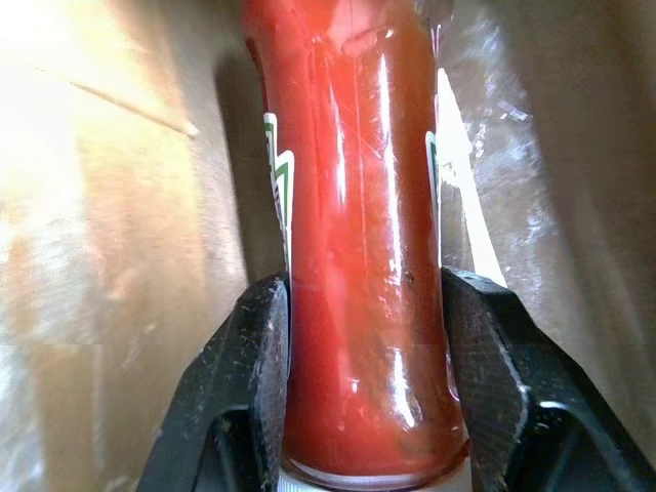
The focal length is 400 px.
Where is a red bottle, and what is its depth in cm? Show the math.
Position in the image: (346, 66)
Edges: (287, 247), (436, 234)
Size in the image = sqrt((436 - 287)**2 + (247 - 234)**2) = 150 px
Actual size ~ 3.4 cm
Distance = focal length * actual size / size in the image = 400 * 3.4 / 150 = 9.1 cm
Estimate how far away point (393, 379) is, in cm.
8.5
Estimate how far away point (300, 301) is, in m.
0.09
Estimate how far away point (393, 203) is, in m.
0.09
